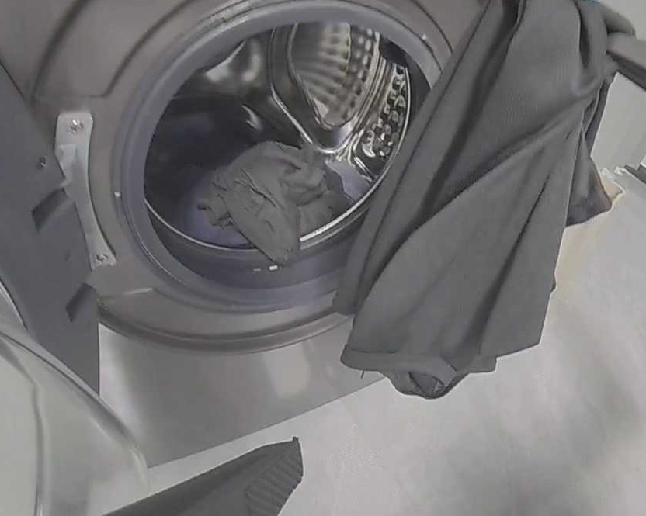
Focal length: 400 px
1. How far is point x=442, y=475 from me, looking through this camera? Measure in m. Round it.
0.63
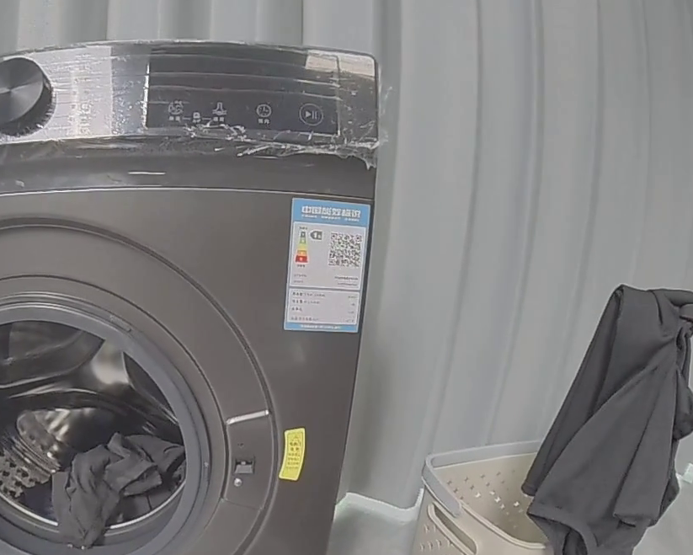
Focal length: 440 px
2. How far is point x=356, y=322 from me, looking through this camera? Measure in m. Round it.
0.39
